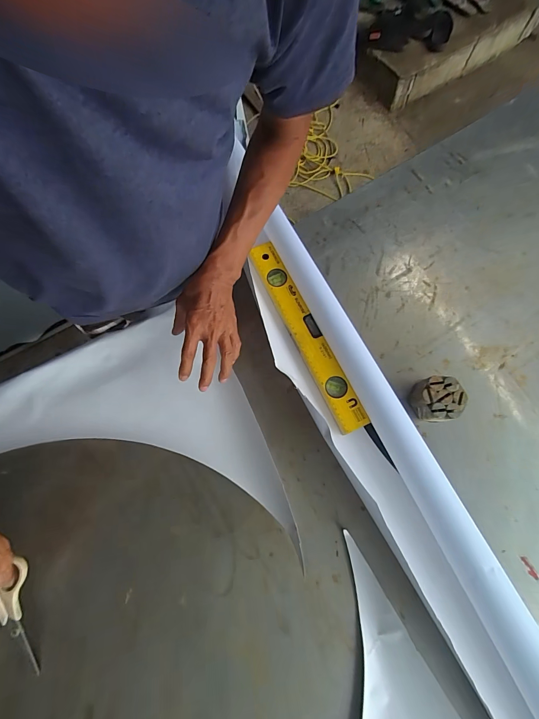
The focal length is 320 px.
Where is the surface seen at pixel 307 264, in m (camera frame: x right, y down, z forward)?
(0.071, -0.180, 0.604)

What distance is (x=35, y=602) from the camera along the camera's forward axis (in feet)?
1.52

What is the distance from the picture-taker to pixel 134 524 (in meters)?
0.51

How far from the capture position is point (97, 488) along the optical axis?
1.714ft

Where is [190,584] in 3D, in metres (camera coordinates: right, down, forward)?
(-0.119, 0.342, 0.486)

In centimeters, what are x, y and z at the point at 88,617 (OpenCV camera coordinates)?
(-26.4, 37.8, 46.9)

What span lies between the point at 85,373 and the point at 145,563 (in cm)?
32.7

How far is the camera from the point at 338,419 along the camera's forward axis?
54.1 cm

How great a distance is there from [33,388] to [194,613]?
0.45 meters

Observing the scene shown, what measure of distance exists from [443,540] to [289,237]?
0.57 m

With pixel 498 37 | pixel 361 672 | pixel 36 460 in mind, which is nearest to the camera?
pixel 361 672

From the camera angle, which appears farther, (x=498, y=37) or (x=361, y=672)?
(x=498, y=37)

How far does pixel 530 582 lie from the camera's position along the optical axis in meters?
0.50

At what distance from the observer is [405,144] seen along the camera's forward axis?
1648 mm

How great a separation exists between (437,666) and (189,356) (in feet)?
1.83

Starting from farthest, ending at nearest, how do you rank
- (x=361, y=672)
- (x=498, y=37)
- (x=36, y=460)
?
1. (x=498, y=37)
2. (x=36, y=460)
3. (x=361, y=672)

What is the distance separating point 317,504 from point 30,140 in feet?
1.76

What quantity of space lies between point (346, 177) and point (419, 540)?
1.60 m

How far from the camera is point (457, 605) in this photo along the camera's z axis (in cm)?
47.4

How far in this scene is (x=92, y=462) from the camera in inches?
21.02

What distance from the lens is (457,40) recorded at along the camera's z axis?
63.08 inches

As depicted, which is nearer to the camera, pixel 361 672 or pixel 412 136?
pixel 361 672

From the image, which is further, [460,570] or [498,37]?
[498,37]
